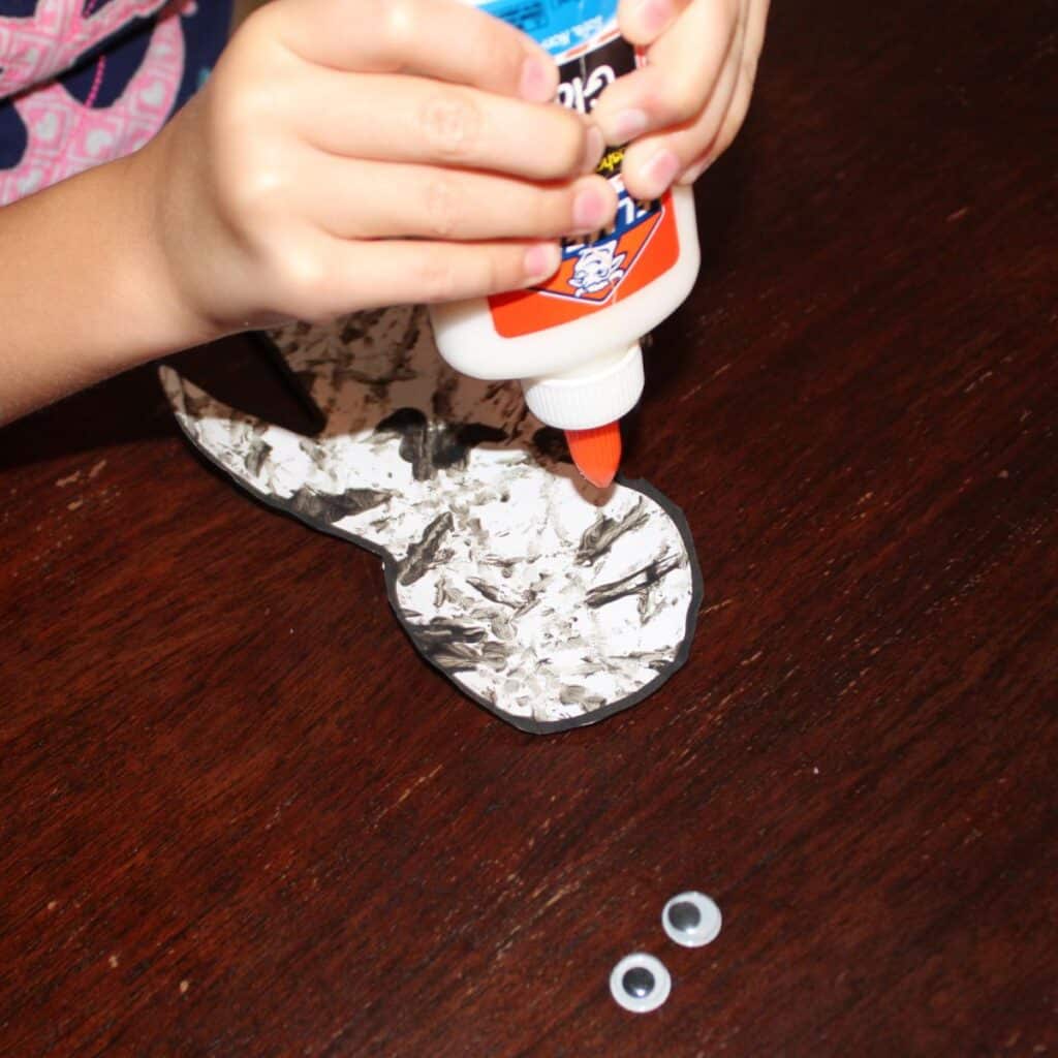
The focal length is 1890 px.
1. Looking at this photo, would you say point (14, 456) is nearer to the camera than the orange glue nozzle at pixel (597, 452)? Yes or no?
no
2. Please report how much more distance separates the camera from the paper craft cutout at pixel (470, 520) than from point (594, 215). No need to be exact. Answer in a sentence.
I'd say 5 inches.
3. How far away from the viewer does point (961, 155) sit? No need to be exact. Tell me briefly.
Estimated at 21 inches.
